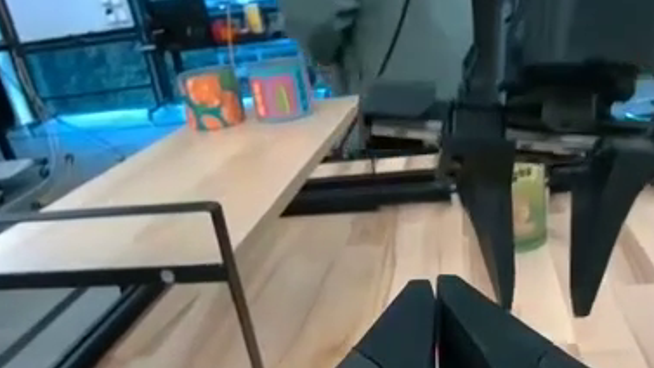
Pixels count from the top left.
Which is nearer to the camera, would you say: the spot at pixel x=233, y=131 or the spot at pixel x=361, y=360?
the spot at pixel x=361, y=360

Please verify whether the lens is less than 20 cm from the spot at pixel x=259, y=188. Yes or no?
no

Give me the depth of the spot at pixel x=235, y=243.
32.3 cm

Out of the spot at pixel x=361, y=219 and the spot at pixel x=170, y=330, which is closer in?
the spot at pixel x=170, y=330

What's the depth to the spot at pixel x=457, y=335?
8.2 cm

If I drew a straight line from the spot at pixel x=361, y=219 to the spot at pixel x=235, y=243, how long would it be?
37.5 cm

Measure how far the spot at pixel x=259, y=188 and the spot at pixel x=170, y=330 are from each other.
20.3 cm

Estimate, in the real 3D scene, the distance from the spot at pixel x=233, y=131 to the spot at pixel x=361, y=360.
52.9 cm

